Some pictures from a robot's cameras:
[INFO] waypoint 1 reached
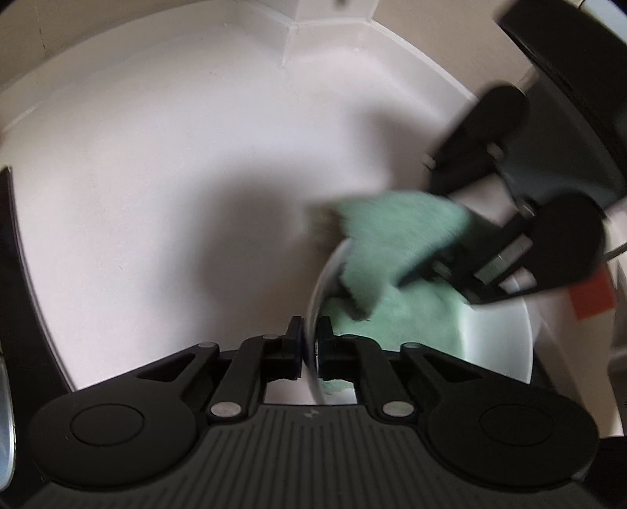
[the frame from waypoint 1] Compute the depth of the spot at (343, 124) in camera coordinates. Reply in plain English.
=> Somewhere near 11.0 inches.
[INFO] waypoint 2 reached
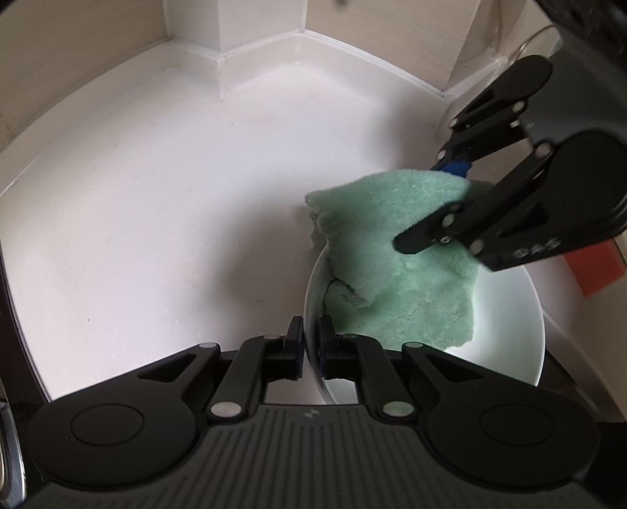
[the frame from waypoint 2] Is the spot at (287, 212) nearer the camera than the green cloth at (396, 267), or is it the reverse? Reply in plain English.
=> The green cloth at (396, 267).
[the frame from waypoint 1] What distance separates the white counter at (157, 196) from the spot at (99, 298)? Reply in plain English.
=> ~3.5 inches
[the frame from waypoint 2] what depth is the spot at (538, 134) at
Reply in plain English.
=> Maybe 3.8 inches.
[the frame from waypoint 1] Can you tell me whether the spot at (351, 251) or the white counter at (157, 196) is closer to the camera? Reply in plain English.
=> Closer: the spot at (351, 251)
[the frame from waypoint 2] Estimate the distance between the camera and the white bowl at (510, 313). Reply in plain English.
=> Roughly 6.2 inches.
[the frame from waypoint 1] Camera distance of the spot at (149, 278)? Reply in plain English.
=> Approximately 6.9 inches.
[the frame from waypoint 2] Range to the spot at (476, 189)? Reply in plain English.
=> Roughly 5.4 inches from the viewpoint.
